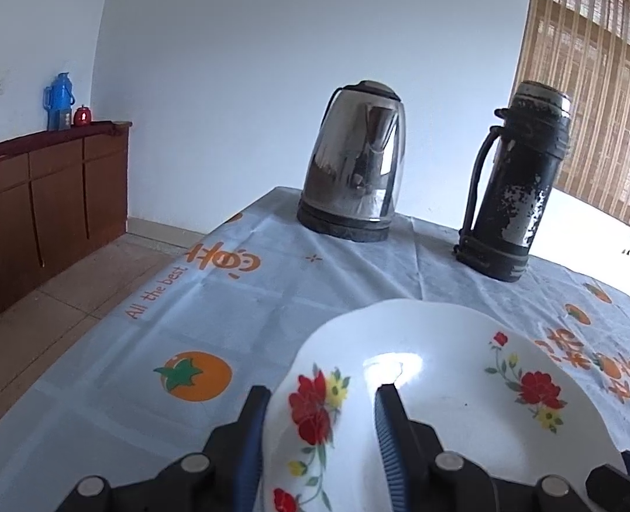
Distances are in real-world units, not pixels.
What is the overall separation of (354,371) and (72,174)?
2.083 metres

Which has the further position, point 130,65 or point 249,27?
point 130,65

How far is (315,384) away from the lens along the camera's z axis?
0.398 feet

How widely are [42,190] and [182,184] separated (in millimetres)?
873

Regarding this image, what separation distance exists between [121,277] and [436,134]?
1812 mm

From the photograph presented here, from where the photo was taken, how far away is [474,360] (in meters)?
0.162

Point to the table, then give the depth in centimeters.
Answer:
(114, 373), 22.3 centimeters

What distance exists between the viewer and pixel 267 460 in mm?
91

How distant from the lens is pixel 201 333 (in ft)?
0.943

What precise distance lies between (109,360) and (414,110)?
1735mm

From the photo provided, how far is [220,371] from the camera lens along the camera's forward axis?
252 millimetres

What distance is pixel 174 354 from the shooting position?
25.6 centimetres

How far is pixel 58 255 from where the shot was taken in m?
1.649

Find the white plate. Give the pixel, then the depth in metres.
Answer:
[453,431], 0.136 metres

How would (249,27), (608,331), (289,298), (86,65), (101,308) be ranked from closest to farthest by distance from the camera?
(289,298), (608,331), (101,308), (249,27), (86,65)

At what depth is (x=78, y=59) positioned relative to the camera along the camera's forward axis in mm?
1741

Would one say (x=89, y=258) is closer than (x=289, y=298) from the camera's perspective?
No

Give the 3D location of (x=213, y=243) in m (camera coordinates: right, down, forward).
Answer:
(-0.129, -0.018, 0.446)

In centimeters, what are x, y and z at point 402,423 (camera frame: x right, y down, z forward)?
(2.5, 4.6, 9.0)
